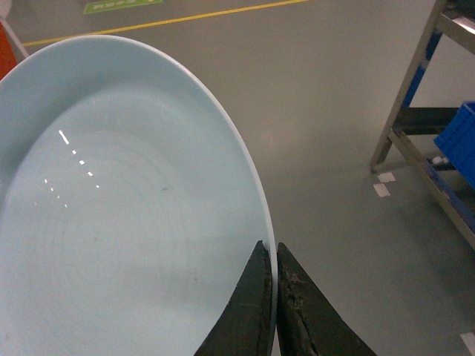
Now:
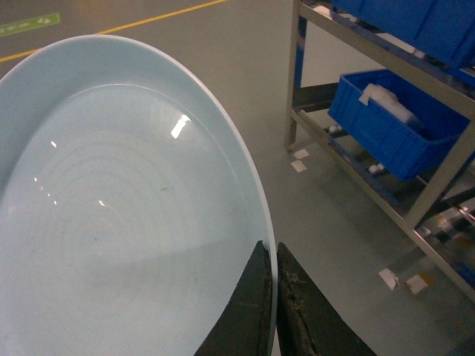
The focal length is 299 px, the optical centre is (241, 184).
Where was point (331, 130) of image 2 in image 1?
[435, 162]
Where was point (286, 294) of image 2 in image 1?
on the gripper
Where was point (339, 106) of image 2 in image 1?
[452, 136]
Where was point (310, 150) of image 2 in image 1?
[400, 174]
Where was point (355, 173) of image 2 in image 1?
[459, 217]
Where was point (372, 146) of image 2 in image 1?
out of view
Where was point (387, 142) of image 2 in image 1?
out of view
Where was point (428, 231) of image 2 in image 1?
out of view
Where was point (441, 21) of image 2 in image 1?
out of view
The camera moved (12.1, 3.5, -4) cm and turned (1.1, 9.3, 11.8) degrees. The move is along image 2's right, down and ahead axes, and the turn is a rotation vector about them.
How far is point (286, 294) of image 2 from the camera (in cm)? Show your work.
Match in image 1: it moves with the camera, so can't triangulate
Estimated depth ≈ 7.7 cm
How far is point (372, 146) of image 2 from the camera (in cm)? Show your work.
Match in image 1: out of view, so can't triangulate
Estimated depth ≈ 106.1 cm
